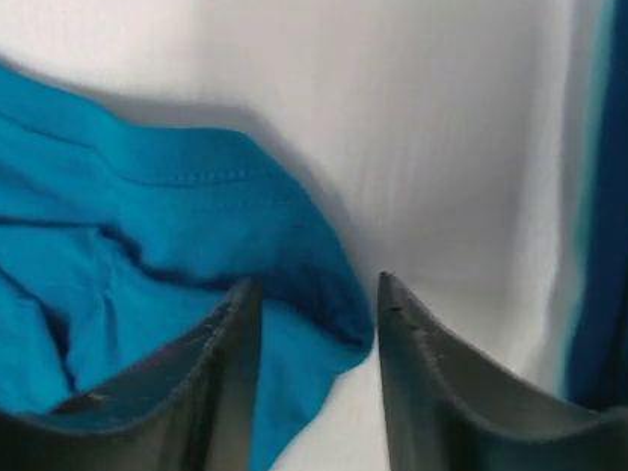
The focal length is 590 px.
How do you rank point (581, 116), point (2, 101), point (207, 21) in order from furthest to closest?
point (2, 101), point (207, 21), point (581, 116)

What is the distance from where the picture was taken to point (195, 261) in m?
0.162

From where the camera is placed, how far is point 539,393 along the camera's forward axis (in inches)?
3.16

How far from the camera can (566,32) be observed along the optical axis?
0.123 meters

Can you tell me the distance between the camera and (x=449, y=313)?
15.1cm

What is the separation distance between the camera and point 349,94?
0.143 metres

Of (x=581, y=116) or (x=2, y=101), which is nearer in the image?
(x=581, y=116)

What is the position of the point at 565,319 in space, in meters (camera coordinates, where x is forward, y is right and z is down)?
(0.141, 0.061, 0.020)

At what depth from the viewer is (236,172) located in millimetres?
153

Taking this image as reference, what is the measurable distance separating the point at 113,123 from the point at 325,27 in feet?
0.213

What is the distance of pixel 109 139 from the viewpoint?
0.532ft

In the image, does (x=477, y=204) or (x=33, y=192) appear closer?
(x=477, y=204)

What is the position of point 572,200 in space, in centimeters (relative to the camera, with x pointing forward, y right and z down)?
(13.2, 5.9, -0.8)

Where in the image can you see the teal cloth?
(33, 233)

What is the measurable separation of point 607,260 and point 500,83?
4.5 cm

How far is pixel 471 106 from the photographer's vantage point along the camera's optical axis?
0.134m

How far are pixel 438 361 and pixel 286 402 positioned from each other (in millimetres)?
86

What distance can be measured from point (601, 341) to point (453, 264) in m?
0.038
